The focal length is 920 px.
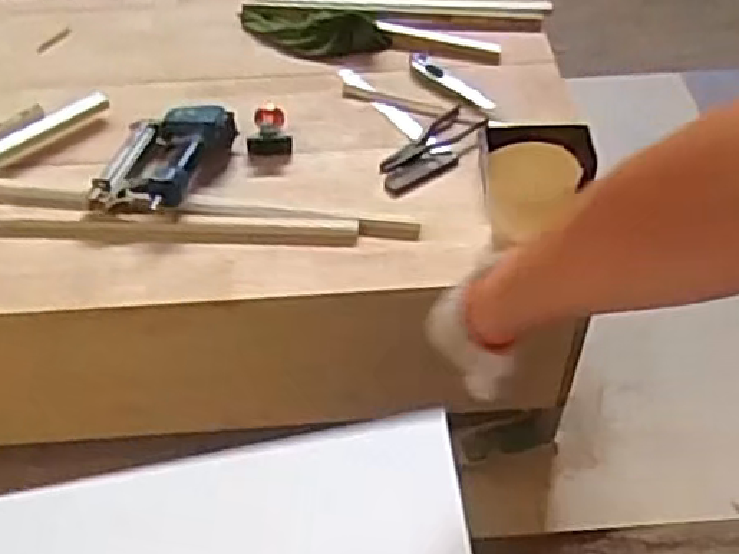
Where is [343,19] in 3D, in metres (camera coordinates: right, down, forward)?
(-0.049, -0.492, 1.746)

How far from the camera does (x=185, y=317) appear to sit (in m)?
1.306

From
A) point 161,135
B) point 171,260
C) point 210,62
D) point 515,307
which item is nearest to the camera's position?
point 515,307

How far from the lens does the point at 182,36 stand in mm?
1749

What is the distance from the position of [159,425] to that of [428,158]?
24.31 inches

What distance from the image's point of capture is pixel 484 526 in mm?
1670

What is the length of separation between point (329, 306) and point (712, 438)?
83.0 cm

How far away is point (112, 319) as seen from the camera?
129.6 cm

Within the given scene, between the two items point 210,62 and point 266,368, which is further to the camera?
point 210,62

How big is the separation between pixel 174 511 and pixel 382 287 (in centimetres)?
46.5

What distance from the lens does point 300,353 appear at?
1.414 metres

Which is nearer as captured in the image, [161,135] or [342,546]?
[342,546]

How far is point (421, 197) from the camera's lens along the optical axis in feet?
4.715

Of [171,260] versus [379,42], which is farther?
[379,42]

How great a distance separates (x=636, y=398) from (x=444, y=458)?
861mm

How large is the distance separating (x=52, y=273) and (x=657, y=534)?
42.33 inches

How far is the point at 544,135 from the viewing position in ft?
4.862

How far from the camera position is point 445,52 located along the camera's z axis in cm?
170.2

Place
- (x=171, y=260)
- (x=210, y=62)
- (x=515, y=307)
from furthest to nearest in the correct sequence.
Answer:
(x=210, y=62)
(x=171, y=260)
(x=515, y=307)

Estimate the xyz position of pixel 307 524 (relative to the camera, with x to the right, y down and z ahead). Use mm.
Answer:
(-65, 262, 972)

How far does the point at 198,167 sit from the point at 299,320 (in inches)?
12.08

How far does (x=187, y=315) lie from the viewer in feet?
4.267

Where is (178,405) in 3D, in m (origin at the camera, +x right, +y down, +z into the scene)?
(-0.304, 0.204, 1.458)
